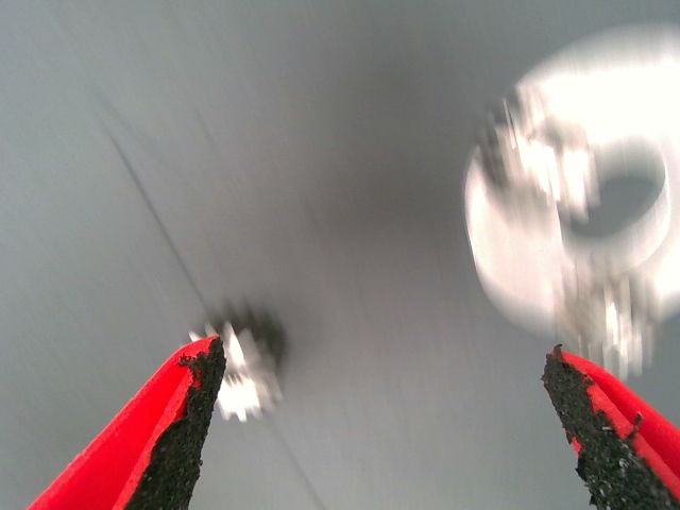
what's the real distance the surface at x=346, y=436 to the surface at x=339, y=220
I need it in cm.
=> ~15.0 centimetres
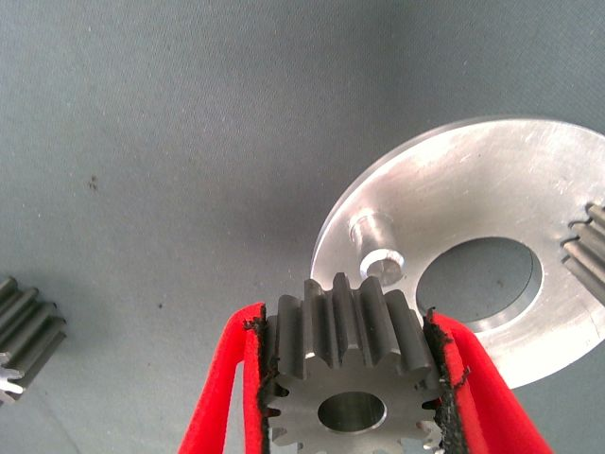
what's the real distance the surface at x=484, y=54 to the surface at x=424, y=58
I need it in cm.
=> ~1.9 centimetres
